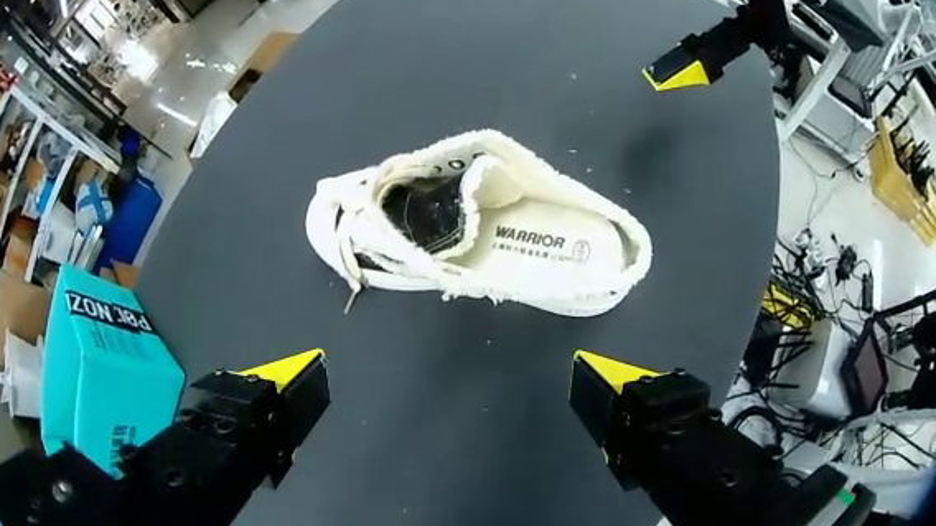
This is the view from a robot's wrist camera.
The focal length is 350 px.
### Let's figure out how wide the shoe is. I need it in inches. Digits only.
3.6

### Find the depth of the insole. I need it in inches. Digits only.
9.7

